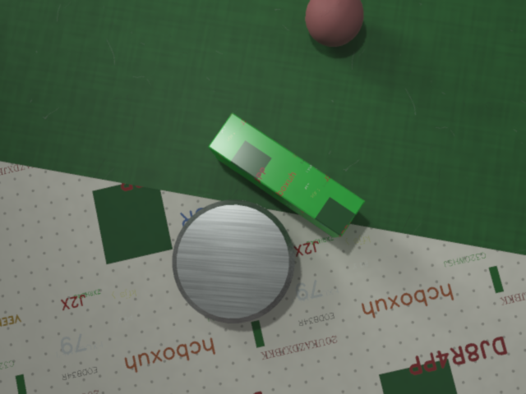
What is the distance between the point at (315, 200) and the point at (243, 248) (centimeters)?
5.9 cm
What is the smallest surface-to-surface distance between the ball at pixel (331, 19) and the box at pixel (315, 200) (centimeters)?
8.5 cm
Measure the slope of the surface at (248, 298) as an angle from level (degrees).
0°
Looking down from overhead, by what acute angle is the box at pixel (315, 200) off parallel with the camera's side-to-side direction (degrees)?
34°
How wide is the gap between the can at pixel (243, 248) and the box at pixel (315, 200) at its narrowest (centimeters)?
1.2 cm
